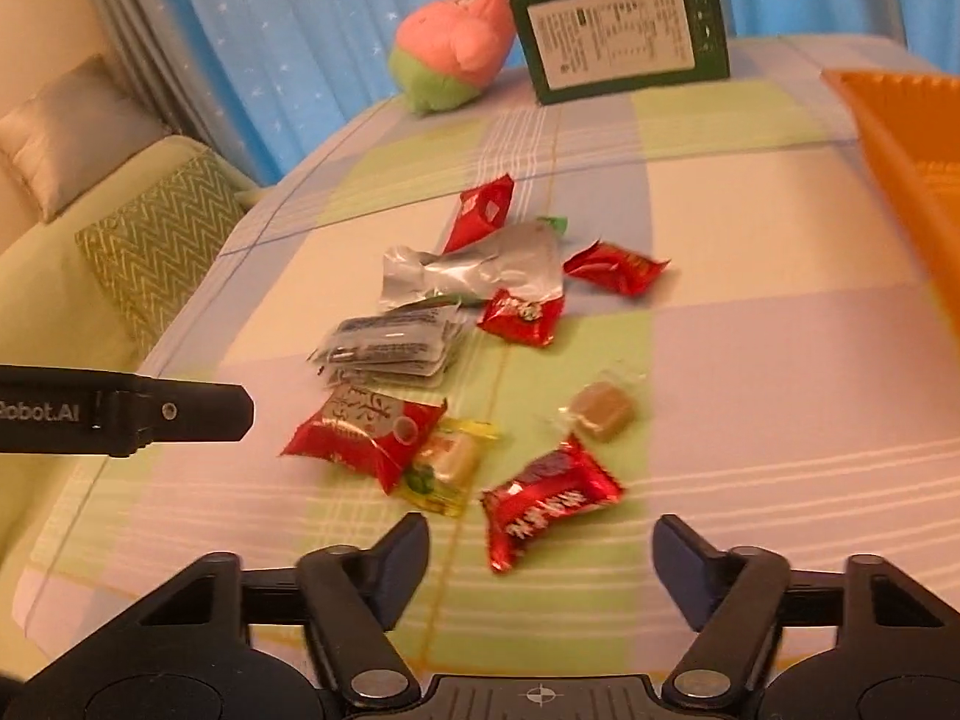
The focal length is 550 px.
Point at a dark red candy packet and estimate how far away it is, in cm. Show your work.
Position in the image: (613, 267)
Edge pixels: (573, 255), (654, 281)
Size in pixels = sqrt((654 - 573)^2 + (281 - 255)^2) = 85 px
Actual size: about 4.4 cm
Depth = focal length * actual size / size in pixels = 550 * 4.4 / 85 = 28.5 cm
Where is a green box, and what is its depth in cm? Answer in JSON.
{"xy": [641, 28], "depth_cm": 45.2}
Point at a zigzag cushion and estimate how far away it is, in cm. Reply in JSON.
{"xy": [151, 254], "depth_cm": 97.4}
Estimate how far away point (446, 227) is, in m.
0.389
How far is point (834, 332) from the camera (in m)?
0.230
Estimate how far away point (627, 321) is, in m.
0.270
